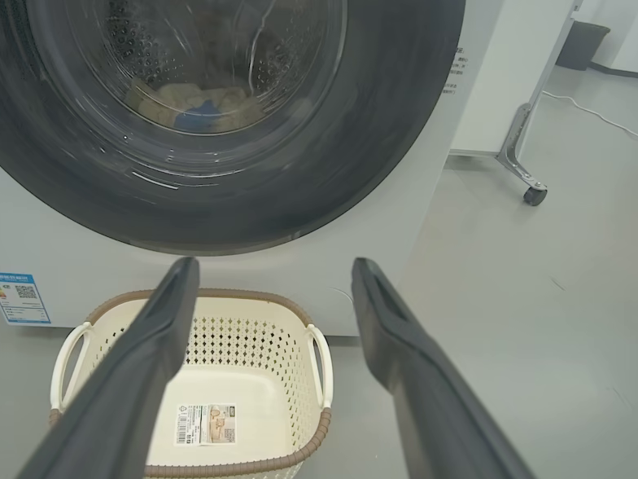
In this picture, how far from the camera is the point at x=281, y=177 (centimeters)? Round it.
44

How far away from the viewer does the dark bin at x=581, y=45 sit (centimeters)? Round it.
287

camera to the point at x=65, y=324 distance pls
In centimeters, please. Round it.
58

How far back from the lens is the point at x=599, y=176 (centimeters)? Round it.
144

